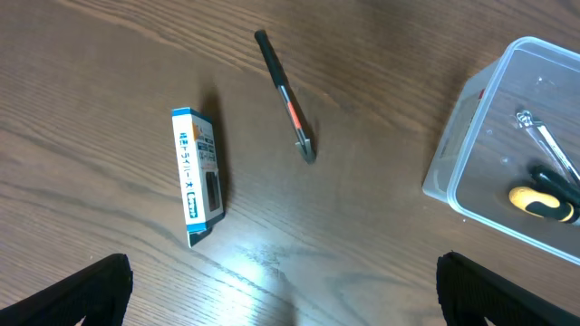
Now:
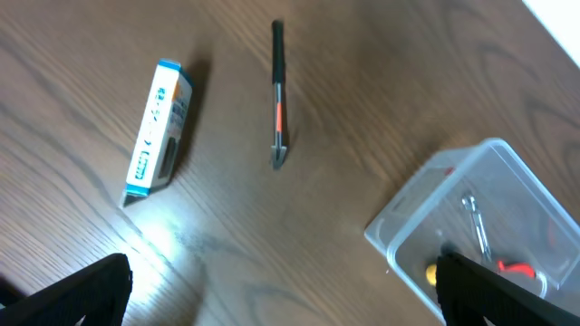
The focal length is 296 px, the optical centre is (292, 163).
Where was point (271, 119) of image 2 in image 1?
[288, 119]
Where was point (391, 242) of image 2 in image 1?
[448, 187]
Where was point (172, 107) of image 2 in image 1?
[197, 145]
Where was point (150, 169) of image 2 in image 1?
[200, 205]
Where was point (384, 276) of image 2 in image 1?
[462, 226]
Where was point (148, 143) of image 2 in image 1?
[189, 184]
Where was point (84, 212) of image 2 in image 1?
[167, 263]
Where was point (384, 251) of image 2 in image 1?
[446, 199]
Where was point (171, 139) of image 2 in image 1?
[209, 173]
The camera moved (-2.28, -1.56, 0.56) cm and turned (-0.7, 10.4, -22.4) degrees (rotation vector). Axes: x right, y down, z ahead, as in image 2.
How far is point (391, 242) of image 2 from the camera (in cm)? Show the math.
Match in image 1: (448, 187)
Lens distortion: small
With the camera's turn undone = (448, 187) rotated by (0.7, -10.4, 22.4) degrees = (368, 226)
Disparity in x = 368 - 391 = -23 px
Pixels from centre = 368 - 292 = 76 px
Depth = (focal length × move right - pixels from centre × move ahead) / disparity = (296 × (-2.28) - 76 × 0.56) / (-23) = (-674.88 - 42.56) / (-23) = -717.44 / (-23) = 31.2 cm
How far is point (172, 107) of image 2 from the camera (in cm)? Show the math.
Match in image 1: (197, 145)
Lens distortion: small
With the camera's turn undone = (197, 145) rotated by (0.7, -10.4, 22.4) degrees = (151, 91)
Disparity in x = 151 - 172 = -21 px
Pixels from centre = 151 - 292 = -141 px
Depth = (focal length × move right - pixels from centre × move ahead) / disparity = (296 × (-2.28) - (-141) × 0.56) / (-21) = (-674.88 - (-78.96)) / (-21) = -595.92 / (-21) = 28.4 cm
